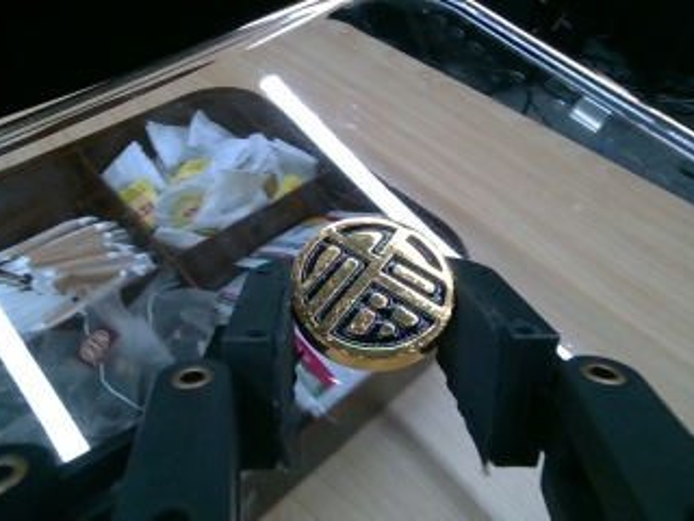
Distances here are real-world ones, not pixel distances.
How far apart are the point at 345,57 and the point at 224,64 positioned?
0.132 m

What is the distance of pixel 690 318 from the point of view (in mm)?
311

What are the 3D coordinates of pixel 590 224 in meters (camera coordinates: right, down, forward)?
(0.184, -0.027, 0.363)

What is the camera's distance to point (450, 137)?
0.428m

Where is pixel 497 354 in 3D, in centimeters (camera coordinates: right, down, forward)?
(2.3, 1.5, 7.4)

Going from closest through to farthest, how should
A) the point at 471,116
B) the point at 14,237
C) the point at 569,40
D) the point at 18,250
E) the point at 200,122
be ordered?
the point at 18,250 < the point at 14,237 < the point at 200,122 < the point at 471,116 < the point at 569,40

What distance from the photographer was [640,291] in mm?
323

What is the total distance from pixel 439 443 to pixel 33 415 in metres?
0.195

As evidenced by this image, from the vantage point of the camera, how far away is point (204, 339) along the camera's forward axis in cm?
22.1

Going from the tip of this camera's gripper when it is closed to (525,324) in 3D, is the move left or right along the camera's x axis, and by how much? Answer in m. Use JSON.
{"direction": "right", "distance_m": 0.024}

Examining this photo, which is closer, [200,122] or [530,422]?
[530,422]

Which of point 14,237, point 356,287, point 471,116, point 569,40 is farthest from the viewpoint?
point 569,40

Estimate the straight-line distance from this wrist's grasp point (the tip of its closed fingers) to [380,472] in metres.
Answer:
0.165

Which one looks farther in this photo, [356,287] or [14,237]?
[14,237]

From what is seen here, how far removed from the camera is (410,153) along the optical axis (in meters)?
0.411

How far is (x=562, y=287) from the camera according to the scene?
323mm

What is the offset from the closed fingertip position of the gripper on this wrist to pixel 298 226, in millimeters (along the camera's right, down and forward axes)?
(-36, -29, 200)

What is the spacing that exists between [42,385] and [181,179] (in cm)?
15.8

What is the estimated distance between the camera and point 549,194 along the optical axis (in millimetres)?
383

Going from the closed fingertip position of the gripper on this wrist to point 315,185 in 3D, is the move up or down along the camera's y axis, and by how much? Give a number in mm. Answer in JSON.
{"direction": "up", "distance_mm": 56}

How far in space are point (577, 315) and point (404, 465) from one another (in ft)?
0.500

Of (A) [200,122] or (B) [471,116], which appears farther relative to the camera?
(B) [471,116]

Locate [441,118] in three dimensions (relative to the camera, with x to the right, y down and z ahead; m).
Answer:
(0.088, -0.133, 0.446)

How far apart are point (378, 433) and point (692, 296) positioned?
0.769 feet

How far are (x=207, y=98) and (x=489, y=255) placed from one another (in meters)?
0.240

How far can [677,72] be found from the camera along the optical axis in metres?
1.791

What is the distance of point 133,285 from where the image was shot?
0.804 ft
